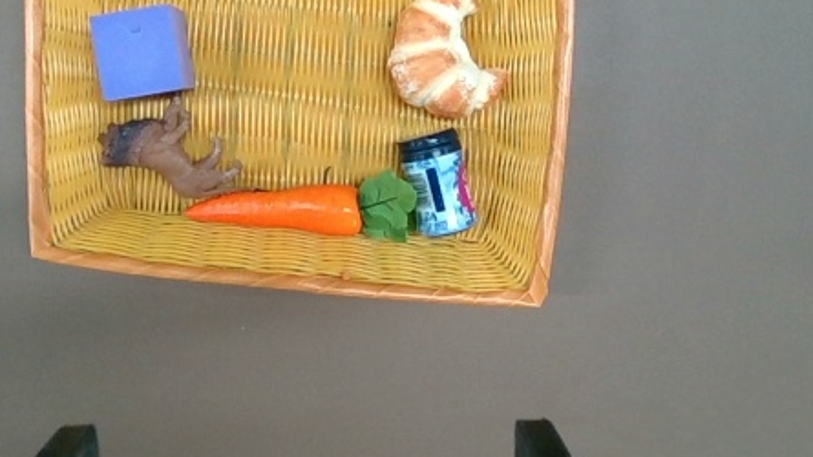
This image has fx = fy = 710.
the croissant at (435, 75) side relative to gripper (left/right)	right
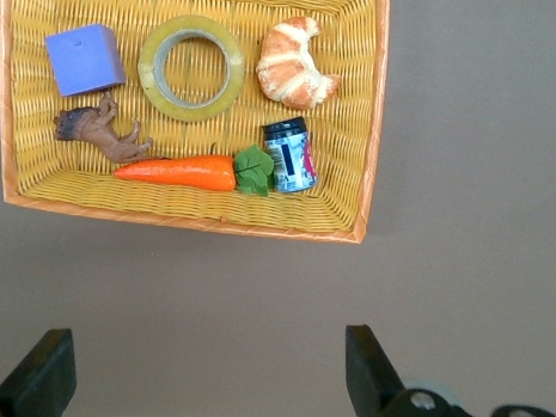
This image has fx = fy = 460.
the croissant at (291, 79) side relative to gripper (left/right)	right
